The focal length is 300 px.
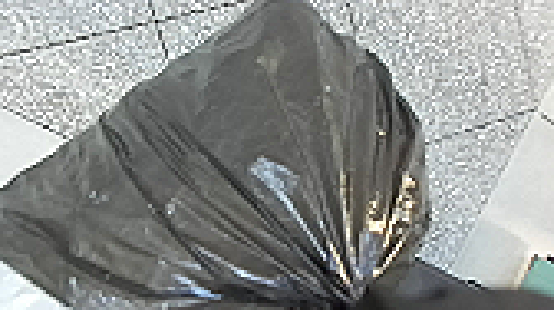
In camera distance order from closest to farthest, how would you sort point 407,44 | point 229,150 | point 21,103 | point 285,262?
point 285,262, point 229,150, point 21,103, point 407,44

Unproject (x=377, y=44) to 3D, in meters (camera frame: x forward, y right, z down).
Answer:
(0.957, 0.322, -0.355)

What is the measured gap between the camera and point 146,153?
0.538 feet

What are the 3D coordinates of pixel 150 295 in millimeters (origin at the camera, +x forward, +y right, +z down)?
(133, -56, 62)

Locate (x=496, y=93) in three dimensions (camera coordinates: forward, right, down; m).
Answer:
(1.042, 0.764, -0.214)

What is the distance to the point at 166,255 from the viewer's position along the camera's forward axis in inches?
5.29

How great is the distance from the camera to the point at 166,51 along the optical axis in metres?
0.883

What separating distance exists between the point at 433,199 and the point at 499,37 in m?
0.618

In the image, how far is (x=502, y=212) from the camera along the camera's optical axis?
1060mm

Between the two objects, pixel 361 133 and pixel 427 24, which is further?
pixel 427 24

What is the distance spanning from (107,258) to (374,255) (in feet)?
0.412

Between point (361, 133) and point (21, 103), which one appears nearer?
point (361, 133)

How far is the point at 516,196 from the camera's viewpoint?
1068mm

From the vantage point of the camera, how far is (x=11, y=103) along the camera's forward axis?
79.8 centimetres

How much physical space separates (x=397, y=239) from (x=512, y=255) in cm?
126.7

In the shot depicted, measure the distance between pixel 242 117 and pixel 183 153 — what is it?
0.120 feet

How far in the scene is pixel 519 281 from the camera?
1.078 m

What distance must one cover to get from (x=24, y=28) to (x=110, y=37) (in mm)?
215

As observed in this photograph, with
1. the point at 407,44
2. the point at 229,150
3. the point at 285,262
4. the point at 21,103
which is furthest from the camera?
the point at 407,44

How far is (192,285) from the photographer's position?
0.419 feet

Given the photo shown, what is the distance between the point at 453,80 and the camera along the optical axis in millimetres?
1009

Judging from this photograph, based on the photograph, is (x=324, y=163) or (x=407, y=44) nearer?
(x=324, y=163)

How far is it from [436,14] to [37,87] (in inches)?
48.55
